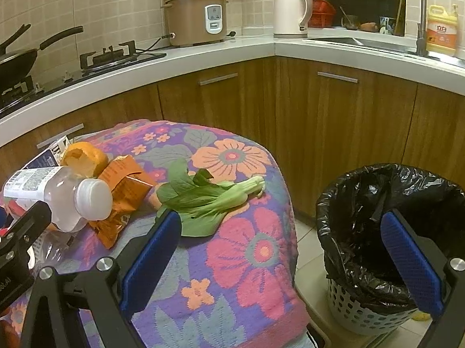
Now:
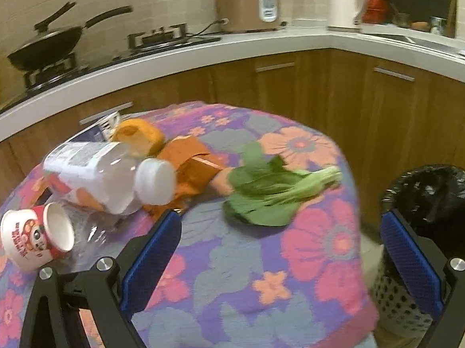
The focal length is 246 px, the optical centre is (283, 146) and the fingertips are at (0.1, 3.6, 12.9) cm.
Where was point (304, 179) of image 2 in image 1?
[227, 190]
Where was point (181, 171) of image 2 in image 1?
[117, 190]
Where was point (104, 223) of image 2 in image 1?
[58, 242]
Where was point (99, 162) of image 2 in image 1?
[46, 186]
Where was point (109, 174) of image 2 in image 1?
[56, 196]
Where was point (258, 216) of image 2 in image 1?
[184, 228]
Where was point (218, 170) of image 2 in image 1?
[150, 187]
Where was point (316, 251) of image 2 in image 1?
[238, 259]
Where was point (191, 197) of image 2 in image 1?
[129, 214]
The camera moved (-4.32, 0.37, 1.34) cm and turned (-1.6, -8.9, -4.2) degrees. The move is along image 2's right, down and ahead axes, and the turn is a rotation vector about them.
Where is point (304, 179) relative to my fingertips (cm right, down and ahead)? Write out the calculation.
Match in image 1: (227, 190)
Lens distortion: small
Without the rotation = (227, 190) rotated by (1.6, 8.9, 4.2) degrees = (264, 179)
Parallax in x = 264 - 304 = -40 px
Pixels from centre = 264 - 283 = -19 px
Depth = (focal length × move right - pixels from centre × move ahead) / parallax = (246 × (-4.32) - (-19) × 1.34) / (-40) = (-1062.72 - (-25.46)) / (-40) = -1037.26 / (-40) = 25.9 cm
Right of the camera = (x - centre x) × depth / focal length = (304 - 283) × 25.9 / 246 = 2.2 cm
Down from the camera = (y - centre y) × depth / focal length = (179 - 146) × 25.9 / 246 = 3.5 cm
Offset = (right, down, depth) - fingertips = (2.2, 3.5, 25.9) - (0.1, 3.6, 12.9) = (2.1, -0.1, 13.0) cm
Would closing now pinch that exact spot? no
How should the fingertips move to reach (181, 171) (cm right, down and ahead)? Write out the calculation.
Match in image 1: (117, 190)
Lens distortion: too large to triangulate
Depth ≈ 23.0 cm
Right of the camera ≈ -10.3 cm
Down from the camera ≈ 2.5 cm
Offset = (right, down, depth) - fingertips = (-10.3, 2.5, 23.0) - (0.1, 3.6, 12.9) = (-10.4, -1.1, 10.1) cm
Would closing now pinch that exact spot? no
